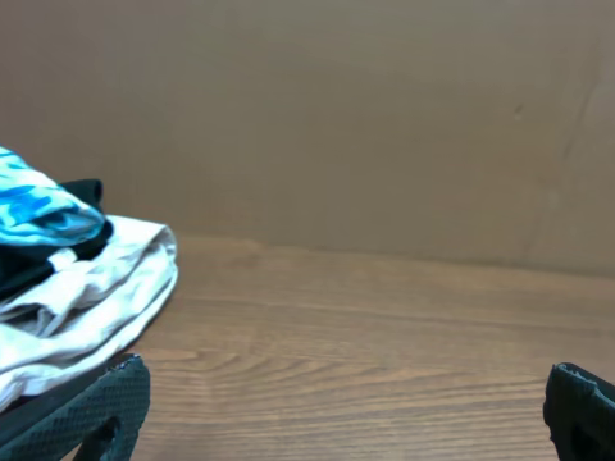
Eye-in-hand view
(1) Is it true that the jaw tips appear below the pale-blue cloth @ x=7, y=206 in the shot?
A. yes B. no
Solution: A
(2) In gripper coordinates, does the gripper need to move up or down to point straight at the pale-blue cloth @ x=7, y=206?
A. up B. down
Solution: B
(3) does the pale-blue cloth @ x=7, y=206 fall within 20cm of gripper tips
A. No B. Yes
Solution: A
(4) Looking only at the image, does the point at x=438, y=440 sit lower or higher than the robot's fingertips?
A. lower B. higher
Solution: A
